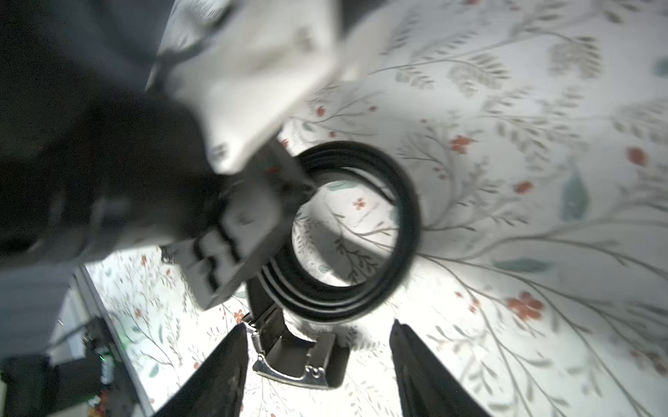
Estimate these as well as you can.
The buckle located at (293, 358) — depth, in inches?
Roughly 7.3 inches from the viewpoint.
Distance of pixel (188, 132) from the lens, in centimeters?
That's 8.2 centimeters.
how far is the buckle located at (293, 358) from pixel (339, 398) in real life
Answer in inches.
That's roughly 1.9 inches.
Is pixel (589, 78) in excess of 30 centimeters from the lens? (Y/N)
N.
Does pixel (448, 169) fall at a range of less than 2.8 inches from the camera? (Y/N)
N.
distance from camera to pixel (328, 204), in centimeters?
About 22.5 centimeters.
